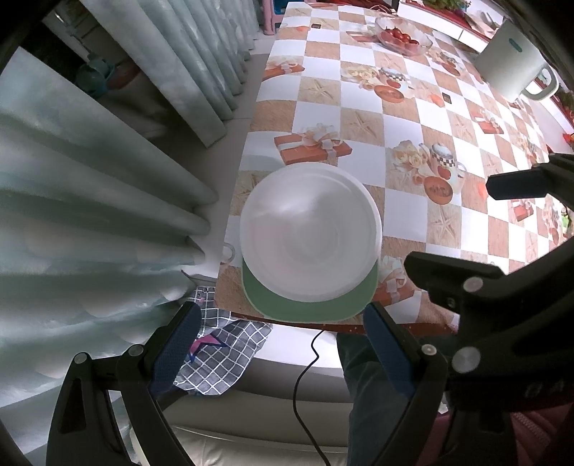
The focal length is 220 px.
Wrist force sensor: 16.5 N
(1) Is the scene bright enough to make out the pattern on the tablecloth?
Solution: Yes, it is well lit
(2) How far is the point at x=236, y=329 from me, looking through this camera (cm)? Return JSON.
Solution: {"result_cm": 68}
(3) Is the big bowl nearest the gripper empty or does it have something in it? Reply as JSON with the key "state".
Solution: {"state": "empty"}
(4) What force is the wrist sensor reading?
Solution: 16.5 N
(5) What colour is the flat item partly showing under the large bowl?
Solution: Green
